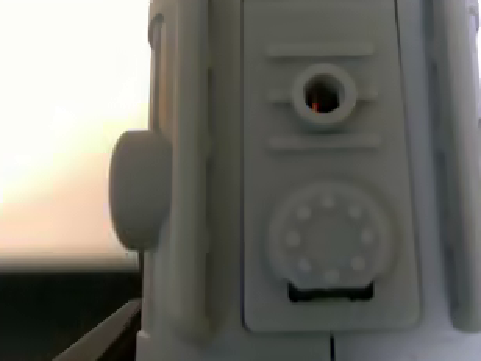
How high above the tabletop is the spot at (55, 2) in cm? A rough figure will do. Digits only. 0
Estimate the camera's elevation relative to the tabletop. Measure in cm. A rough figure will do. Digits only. 15
